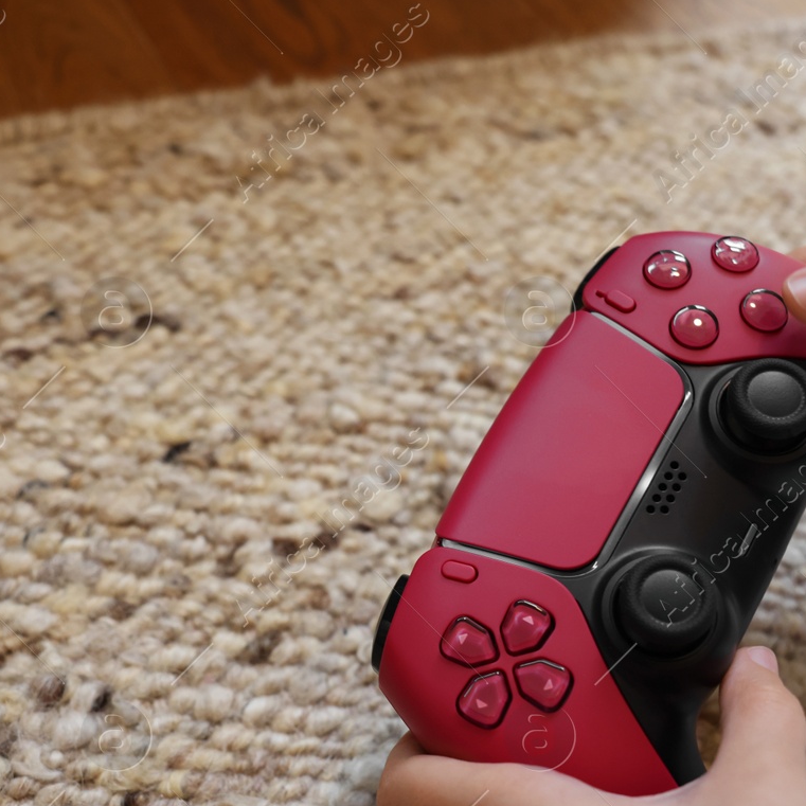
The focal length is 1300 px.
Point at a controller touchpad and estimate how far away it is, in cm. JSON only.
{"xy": [568, 448], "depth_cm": 31.4}
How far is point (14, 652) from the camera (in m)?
0.349
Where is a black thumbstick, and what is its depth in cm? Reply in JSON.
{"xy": [664, 607], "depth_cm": 29.4}
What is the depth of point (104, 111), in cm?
45.1
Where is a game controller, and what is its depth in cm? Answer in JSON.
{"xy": [650, 507], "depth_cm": 30.9}
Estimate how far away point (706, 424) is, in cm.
31.7
